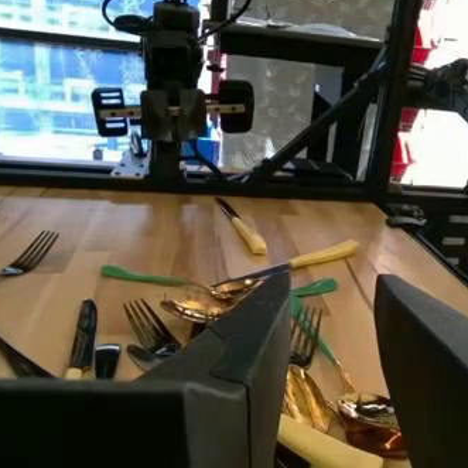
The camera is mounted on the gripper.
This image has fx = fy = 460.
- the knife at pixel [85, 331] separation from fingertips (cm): 34.0
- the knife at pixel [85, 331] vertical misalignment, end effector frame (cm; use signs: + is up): -16.6
